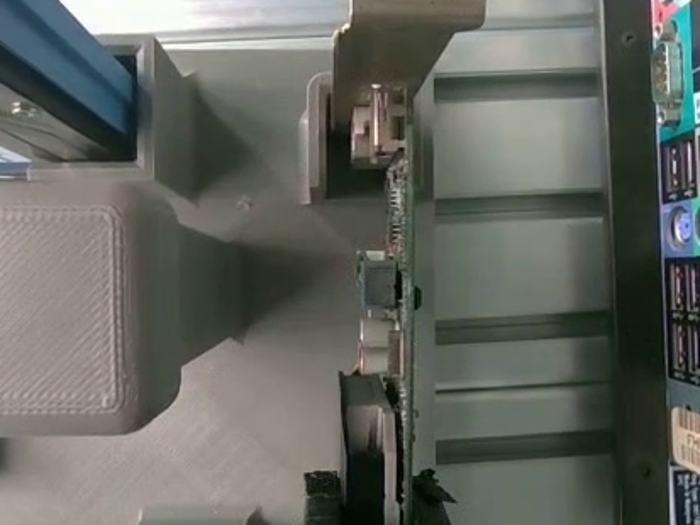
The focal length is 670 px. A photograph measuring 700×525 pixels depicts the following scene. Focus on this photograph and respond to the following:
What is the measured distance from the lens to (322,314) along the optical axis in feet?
0.70

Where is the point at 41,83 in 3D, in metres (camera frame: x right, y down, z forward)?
(-0.058, -0.033, 0.125)

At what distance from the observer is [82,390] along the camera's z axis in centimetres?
7.2

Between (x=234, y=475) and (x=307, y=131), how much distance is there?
11.1 cm

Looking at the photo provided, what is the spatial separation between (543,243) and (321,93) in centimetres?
9.2

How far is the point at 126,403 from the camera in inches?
2.88

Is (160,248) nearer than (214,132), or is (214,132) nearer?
(160,248)

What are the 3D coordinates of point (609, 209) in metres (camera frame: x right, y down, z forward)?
(0.080, -0.016, 0.206)

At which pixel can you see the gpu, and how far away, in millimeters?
(375, 436), 140 millimeters

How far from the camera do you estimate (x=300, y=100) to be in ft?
0.70

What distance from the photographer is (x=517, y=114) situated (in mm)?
221

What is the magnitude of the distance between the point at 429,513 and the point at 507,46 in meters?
0.16

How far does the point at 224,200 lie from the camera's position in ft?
0.70

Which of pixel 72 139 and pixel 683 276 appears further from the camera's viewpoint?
pixel 683 276

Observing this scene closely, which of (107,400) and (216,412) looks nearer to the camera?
(107,400)

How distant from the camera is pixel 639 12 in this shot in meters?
0.20

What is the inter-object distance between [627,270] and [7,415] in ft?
0.59

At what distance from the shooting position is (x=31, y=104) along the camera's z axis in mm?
126
